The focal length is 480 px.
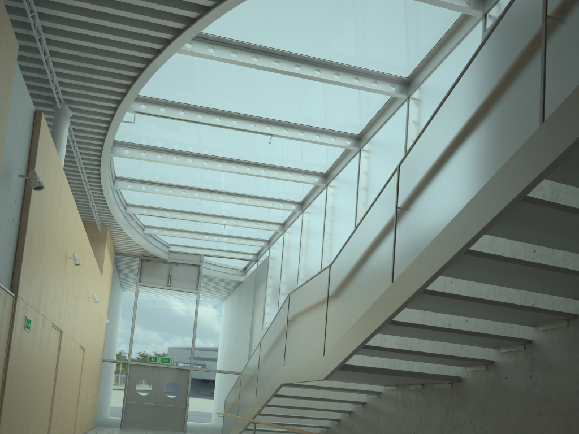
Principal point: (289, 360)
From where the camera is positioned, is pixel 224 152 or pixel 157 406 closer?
pixel 224 152

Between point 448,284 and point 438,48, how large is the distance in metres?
3.41

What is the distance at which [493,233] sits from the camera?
3.10 meters

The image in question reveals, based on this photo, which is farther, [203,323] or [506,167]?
[203,323]

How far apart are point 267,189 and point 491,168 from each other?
925cm

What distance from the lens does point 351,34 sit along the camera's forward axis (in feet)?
20.5

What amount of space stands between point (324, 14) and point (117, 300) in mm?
11616

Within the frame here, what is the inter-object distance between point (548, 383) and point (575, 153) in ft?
7.42

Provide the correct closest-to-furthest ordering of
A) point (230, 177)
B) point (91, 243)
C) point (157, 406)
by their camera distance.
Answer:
point (230, 177) → point (91, 243) → point (157, 406)

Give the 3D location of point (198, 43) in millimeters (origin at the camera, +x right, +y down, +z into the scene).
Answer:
(-1209, -4205, 6359)

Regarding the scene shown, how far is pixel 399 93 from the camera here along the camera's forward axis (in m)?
7.18

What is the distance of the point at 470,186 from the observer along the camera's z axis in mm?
2930

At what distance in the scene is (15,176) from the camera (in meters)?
4.82

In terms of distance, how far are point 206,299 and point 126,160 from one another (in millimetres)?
6778

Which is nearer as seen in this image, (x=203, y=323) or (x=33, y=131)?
(x=33, y=131)

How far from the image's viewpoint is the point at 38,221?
5610 millimetres

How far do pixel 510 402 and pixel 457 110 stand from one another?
266 centimetres

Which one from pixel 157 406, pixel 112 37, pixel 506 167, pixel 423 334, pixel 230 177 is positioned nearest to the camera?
pixel 506 167

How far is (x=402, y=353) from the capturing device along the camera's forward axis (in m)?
4.54

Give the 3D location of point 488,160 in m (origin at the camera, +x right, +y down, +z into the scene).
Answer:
(1.15, -1.16, 2.78)

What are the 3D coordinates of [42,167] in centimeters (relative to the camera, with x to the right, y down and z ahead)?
(-284, -222, 553)

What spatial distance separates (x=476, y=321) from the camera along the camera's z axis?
5.13 meters

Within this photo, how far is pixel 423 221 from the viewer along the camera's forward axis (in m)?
3.42
